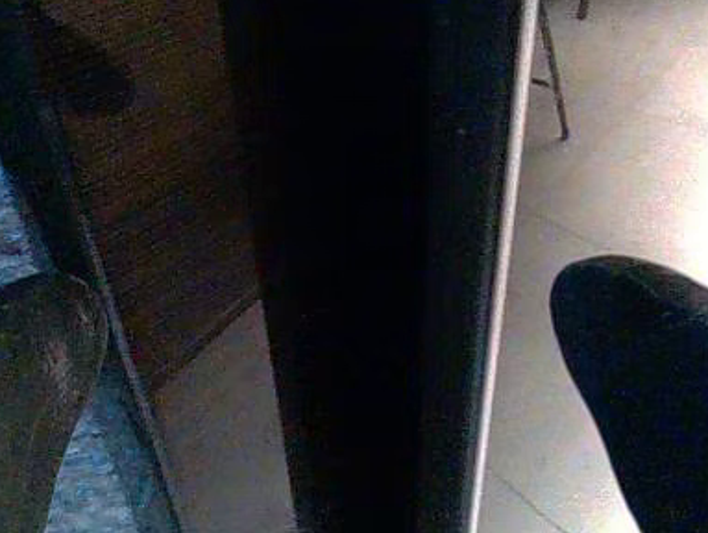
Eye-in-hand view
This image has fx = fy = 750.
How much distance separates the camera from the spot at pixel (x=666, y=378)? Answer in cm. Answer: 8.3cm
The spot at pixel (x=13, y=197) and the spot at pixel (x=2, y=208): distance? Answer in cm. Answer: 0.3cm
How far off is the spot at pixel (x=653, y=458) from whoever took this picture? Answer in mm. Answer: 85mm
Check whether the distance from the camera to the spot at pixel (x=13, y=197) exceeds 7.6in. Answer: no
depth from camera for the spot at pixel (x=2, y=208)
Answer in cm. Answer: 11.4cm
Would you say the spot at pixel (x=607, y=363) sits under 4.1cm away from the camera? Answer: no
